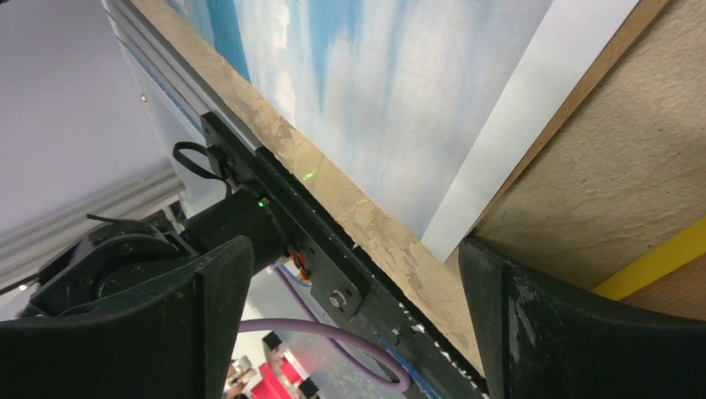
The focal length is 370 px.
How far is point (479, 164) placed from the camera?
0.12 meters

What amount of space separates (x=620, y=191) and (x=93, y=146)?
561 millimetres

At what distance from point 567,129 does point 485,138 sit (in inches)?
0.92

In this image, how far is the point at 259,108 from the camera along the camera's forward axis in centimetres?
23.6

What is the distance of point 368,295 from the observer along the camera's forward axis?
0.25 metres

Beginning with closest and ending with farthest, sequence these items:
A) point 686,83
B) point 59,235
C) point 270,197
point 686,83 < point 270,197 < point 59,235

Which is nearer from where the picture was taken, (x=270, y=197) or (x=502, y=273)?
(x=502, y=273)

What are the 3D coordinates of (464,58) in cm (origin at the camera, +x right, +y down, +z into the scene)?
(3.2, -4.0, 10.4)

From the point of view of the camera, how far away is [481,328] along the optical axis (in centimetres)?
12.3

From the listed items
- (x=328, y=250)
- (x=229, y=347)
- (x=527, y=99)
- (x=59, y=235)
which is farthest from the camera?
(x=59, y=235)

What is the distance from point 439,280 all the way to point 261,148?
163mm

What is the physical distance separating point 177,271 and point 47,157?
18.55 inches

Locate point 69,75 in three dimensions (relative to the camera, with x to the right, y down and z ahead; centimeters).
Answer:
(-30.8, -13.5, 39.9)

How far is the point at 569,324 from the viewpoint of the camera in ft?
0.23

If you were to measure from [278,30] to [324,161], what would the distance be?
71 mm

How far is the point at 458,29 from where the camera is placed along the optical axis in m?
0.10

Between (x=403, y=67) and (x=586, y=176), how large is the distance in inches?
2.57

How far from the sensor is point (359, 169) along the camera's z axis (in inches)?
6.84

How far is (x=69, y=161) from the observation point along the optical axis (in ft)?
1.52

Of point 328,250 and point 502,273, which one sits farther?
point 328,250

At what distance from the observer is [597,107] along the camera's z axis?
87 millimetres

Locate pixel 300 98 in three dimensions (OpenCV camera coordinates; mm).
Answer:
(-26, -50, 181)

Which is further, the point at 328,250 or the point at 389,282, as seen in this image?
the point at 328,250
